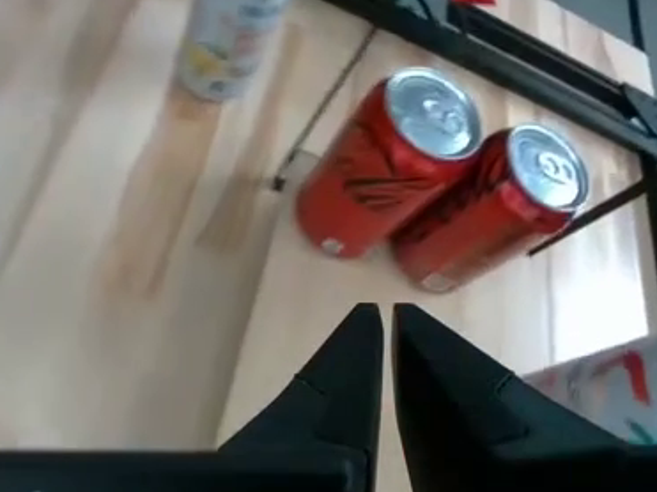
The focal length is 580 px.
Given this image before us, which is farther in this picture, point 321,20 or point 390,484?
point 321,20

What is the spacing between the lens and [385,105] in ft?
0.89

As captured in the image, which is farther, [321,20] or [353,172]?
[321,20]

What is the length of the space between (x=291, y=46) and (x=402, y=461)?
345 mm

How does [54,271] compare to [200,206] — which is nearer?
[54,271]

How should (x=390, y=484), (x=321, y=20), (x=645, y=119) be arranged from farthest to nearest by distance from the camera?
(x=645, y=119) > (x=321, y=20) > (x=390, y=484)

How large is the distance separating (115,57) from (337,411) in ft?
1.37

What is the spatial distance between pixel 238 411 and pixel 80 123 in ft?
0.73

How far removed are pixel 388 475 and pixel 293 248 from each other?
0.14m

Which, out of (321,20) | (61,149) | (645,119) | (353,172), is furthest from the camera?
(645,119)

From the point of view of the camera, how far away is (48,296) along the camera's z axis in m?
0.34

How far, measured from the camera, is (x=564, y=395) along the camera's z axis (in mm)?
282

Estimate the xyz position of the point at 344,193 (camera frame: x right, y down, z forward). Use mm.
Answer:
(9, -28, 308)

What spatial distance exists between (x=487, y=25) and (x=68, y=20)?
15.63 inches

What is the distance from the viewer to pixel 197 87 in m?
0.42

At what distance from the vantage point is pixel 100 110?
1.303 ft

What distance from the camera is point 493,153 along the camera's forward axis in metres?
0.30

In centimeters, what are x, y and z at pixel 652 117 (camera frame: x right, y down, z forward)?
(36.7, -14.5, 63.7)

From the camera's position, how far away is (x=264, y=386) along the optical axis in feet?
1.05

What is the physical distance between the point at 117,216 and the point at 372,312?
0.31m

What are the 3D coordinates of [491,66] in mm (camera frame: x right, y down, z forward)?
(164, -181, 573)

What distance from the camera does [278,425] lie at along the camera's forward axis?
0.206 feet

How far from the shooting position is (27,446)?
31.4 cm
